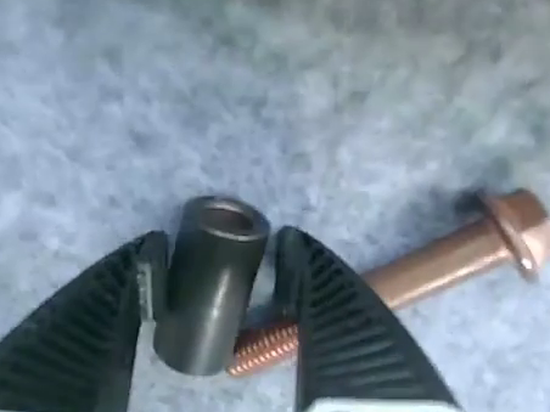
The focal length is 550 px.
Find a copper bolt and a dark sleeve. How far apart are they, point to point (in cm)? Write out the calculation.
Copper bolt: at (427, 270), depth ~ 11.4 cm
Dark sleeve: at (206, 292), depth ~ 10.9 cm
Difference in the image plane ~ 4.6 cm
Depth difference = 11.4 - 10.9 = 0.5 cm
Distance = sqrt(difference in the image plane**2 + depth difference**2) = sqrt(4.6**2 + 0.5**2) = 4.6 cm
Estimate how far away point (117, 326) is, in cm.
9.5
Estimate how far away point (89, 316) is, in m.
0.10
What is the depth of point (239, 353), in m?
0.12
